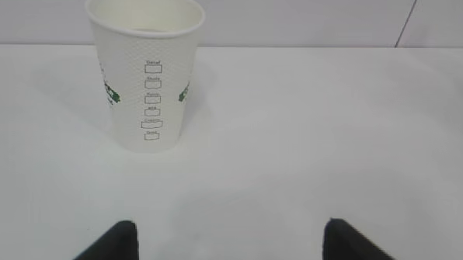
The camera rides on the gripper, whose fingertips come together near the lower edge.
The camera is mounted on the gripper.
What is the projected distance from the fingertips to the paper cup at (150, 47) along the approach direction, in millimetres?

163mm along the approach axis.

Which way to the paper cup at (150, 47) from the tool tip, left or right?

Left!

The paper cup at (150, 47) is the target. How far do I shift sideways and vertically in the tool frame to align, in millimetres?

Move the gripper 54mm to the left and 47mm up.

